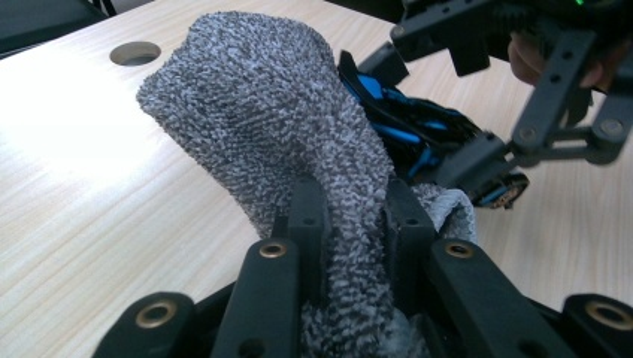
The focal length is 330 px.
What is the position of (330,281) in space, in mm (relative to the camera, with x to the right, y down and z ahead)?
(3, 25, 79)

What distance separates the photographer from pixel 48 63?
317 mm

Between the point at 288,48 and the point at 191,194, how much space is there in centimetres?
15.6

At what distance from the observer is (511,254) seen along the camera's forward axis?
0.224 metres

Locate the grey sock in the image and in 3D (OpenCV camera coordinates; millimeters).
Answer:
(275, 126), at (-12, -16, 97)

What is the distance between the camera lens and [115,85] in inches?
11.95

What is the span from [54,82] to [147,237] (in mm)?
207

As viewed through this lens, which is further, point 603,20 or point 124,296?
point 124,296

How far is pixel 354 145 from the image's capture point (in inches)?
3.84

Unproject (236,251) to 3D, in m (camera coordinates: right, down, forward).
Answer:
(-0.052, 0.046, 0.208)

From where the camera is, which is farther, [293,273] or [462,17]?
[462,17]

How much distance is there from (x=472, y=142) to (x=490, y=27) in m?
0.070

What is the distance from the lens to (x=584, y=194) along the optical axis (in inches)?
10.43

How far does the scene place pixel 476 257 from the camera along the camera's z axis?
69 millimetres

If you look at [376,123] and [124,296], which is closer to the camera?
[376,123]

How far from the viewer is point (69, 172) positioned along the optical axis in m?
0.237

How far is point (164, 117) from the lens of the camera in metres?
0.101
